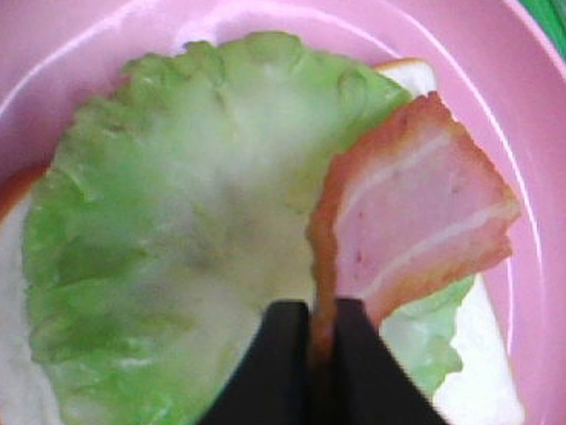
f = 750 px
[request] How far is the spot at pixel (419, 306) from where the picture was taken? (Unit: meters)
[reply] 0.198 meters
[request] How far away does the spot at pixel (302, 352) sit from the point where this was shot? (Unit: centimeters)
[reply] 10.1 centimeters
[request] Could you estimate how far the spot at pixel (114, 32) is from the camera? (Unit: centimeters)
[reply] 18.4 centimeters
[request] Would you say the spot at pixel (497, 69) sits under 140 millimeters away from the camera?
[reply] no
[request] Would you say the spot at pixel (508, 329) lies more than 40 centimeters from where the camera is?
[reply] no
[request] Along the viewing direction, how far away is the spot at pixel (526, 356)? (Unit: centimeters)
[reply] 23.6 centimeters
